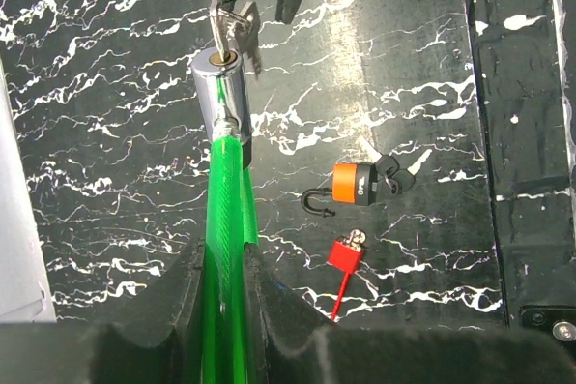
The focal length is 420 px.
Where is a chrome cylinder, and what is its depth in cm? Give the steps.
Position in the image: (218, 76)
Edge pixels: (202, 111), (247, 105)
Apparent span = sqrt((247 - 202)**2 + (111 - 105)**2) = 45 px
Actual span ~ 1.9 cm
Distance from the camera = focal length * actual span / apparent span = 420 * 1.9 / 45 = 17.7 cm
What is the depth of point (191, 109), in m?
0.57
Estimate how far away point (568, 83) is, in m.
0.38
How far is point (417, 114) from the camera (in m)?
0.44
